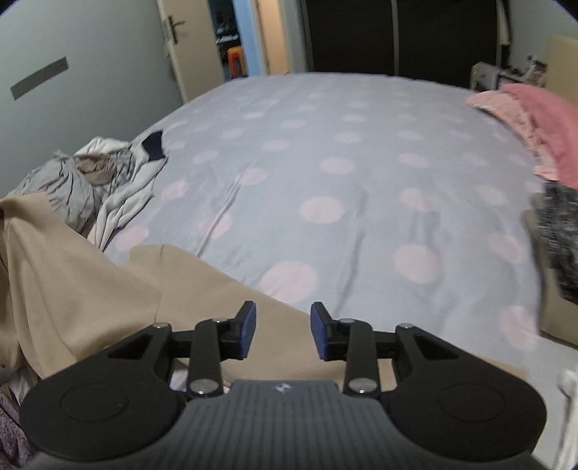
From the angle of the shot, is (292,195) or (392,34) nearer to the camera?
(292,195)

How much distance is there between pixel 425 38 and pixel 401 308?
1858 mm

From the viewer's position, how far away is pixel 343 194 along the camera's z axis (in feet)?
1.48

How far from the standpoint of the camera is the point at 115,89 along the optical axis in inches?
48.02

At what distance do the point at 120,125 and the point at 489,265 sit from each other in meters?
1.88

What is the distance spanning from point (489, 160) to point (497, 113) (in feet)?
1.28

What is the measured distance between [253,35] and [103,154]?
2369 millimetres

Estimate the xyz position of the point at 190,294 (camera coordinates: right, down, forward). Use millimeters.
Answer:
(-117, 62, 310)

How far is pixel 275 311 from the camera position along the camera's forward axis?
0.30 m

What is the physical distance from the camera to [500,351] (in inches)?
8.45

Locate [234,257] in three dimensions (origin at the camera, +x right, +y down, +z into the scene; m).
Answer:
(-0.075, 0.019, 0.381)

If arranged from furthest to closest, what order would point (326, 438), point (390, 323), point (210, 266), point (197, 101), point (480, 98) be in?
1. point (197, 101)
2. point (480, 98)
3. point (210, 266)
4. point (390, 323)
5. point (326, 438)

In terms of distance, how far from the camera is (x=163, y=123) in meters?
1.00

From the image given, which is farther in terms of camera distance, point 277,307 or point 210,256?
point 210,256

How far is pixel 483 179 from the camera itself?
43.1cm

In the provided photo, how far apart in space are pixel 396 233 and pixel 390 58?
1.72 metres

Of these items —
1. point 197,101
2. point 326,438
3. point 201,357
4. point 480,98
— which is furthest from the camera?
point 197,101

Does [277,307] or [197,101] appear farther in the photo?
[197,101]

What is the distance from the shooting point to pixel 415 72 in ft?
4.61

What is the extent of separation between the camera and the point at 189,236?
430mm

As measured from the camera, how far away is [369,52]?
1450 millimetres

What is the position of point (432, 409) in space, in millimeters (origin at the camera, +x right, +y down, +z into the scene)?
(32, 36, 45)

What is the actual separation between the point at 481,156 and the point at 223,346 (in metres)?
0.68
